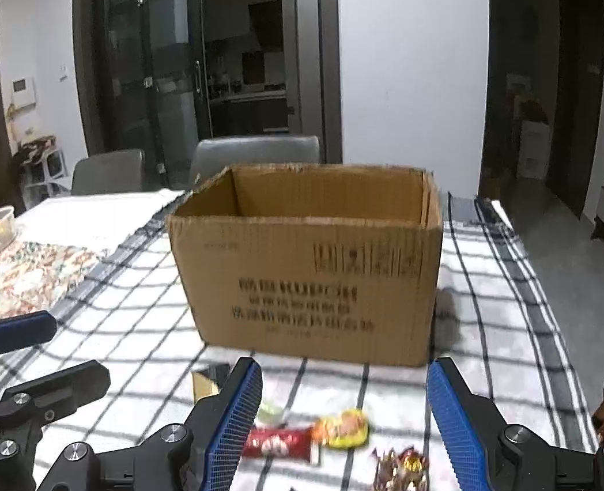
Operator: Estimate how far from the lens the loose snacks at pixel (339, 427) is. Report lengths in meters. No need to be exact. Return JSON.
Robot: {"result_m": 0.25}
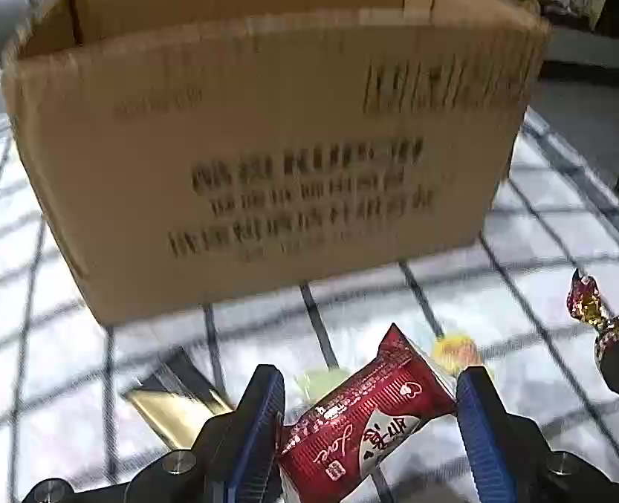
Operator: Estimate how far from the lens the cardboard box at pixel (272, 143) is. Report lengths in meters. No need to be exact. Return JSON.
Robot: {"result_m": 0.18}
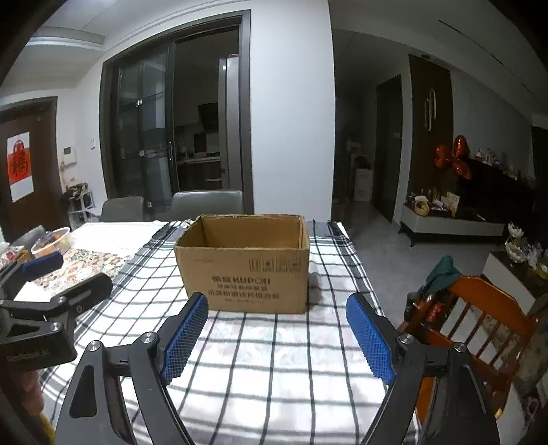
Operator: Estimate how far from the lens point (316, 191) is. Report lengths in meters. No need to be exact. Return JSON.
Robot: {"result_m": 1.54}
